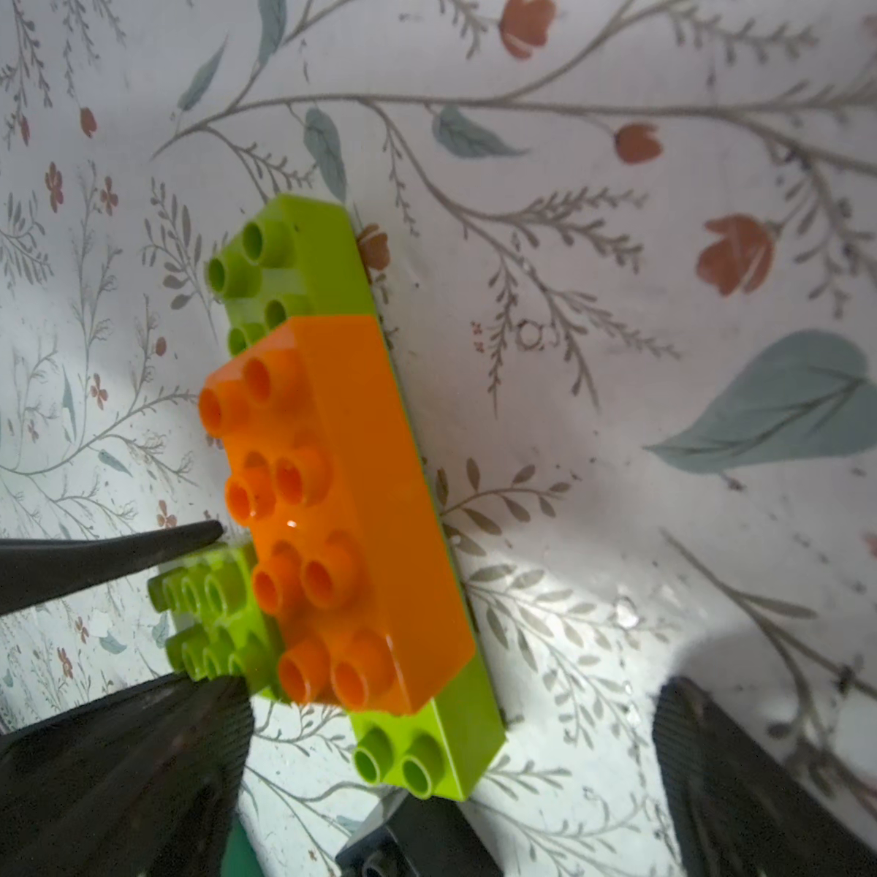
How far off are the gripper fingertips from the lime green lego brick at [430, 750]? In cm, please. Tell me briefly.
approx 1.9cm
